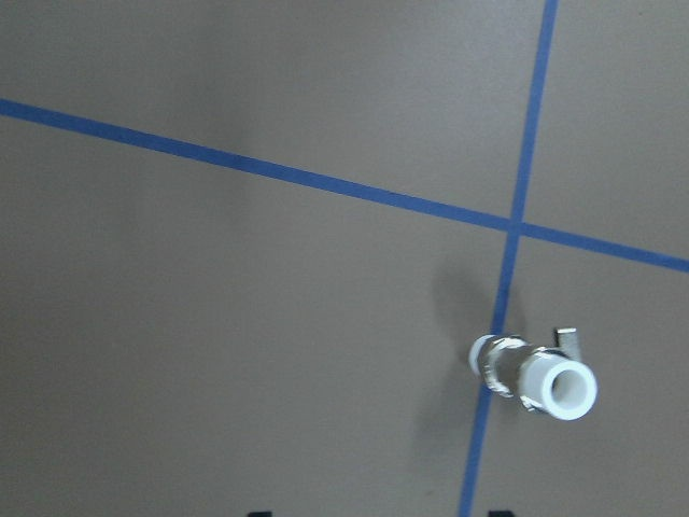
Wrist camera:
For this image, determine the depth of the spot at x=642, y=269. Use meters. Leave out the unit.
0.390
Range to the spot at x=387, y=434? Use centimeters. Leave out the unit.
36.1
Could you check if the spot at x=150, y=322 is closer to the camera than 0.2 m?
No.
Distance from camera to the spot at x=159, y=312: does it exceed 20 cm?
Yes.
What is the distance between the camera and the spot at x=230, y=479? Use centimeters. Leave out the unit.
34.5
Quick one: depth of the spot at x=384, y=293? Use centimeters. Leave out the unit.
35.9
